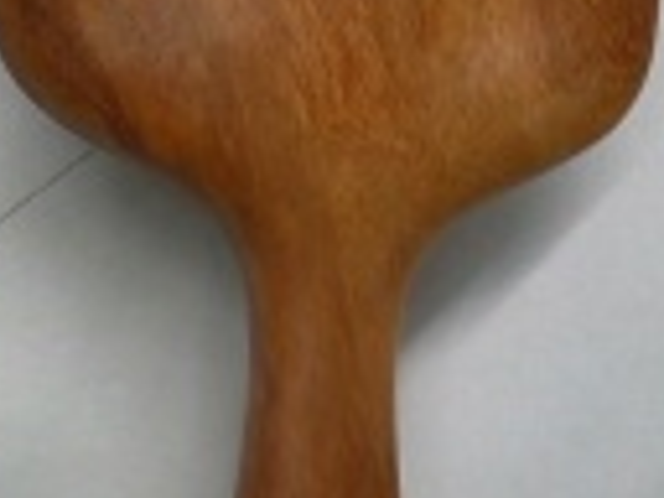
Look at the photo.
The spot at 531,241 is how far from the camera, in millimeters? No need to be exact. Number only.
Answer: 168
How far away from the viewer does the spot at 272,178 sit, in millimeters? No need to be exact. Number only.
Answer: 128
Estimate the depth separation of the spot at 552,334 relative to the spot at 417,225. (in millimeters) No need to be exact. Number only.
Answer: 33
